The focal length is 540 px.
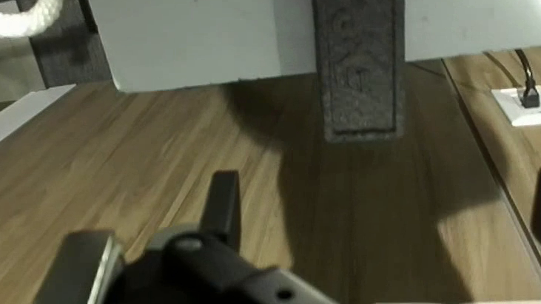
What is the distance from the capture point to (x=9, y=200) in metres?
0.913

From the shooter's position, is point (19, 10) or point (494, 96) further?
point (494, 96)

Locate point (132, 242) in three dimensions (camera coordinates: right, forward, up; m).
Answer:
(-0.181, 0.725, -0.118)

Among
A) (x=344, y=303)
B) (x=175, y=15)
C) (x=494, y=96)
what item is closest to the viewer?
(x=175, y=15)

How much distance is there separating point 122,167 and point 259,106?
305 millimetres

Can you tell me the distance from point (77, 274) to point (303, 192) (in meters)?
0.663

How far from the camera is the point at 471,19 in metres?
0.309

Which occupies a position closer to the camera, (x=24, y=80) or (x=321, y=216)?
(x=321, y=216)

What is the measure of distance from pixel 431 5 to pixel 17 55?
143.8 cm

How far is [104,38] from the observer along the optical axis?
0.354 m

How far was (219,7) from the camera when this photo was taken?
0.329 m

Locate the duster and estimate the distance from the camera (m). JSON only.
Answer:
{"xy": [365, 24], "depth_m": 0.300}

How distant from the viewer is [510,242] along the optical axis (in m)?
0.582

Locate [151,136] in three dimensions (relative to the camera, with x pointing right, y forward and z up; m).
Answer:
(-0.229, 1.056, 0.031)

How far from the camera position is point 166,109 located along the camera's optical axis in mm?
1189

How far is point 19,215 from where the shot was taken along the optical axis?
85.6cm

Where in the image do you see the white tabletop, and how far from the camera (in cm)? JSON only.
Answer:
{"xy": [174, 15], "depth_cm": 33.7}

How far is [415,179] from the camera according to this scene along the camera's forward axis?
29.08 inches

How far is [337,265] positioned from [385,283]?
2.42 inches
